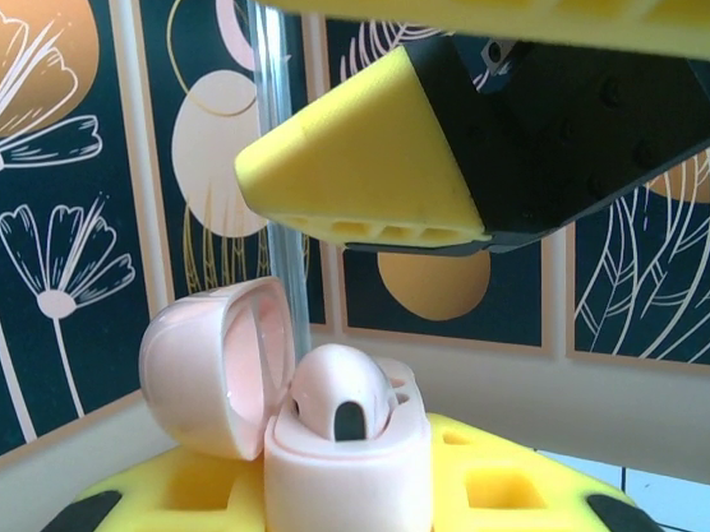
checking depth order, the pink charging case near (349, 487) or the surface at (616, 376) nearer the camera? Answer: pink charging case near (349, 487)
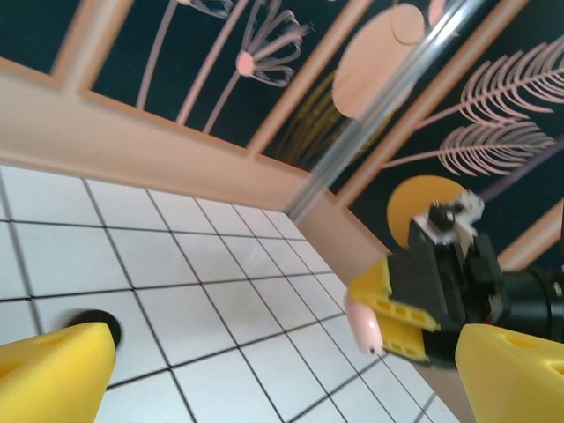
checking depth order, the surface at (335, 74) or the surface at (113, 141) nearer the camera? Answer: surface at (113, 141)
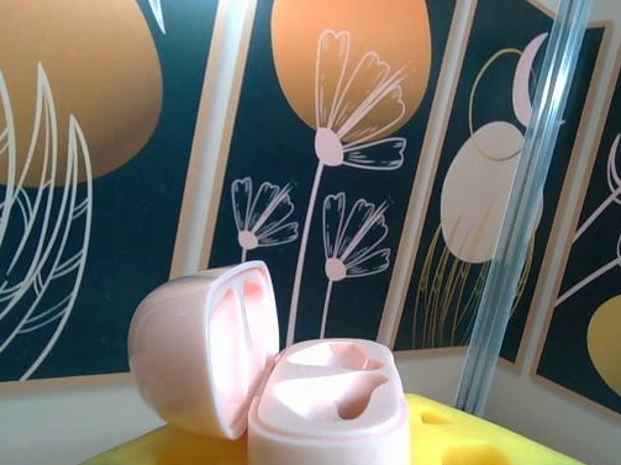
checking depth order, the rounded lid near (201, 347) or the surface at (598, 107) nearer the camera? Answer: rounded lid near (201, 347)
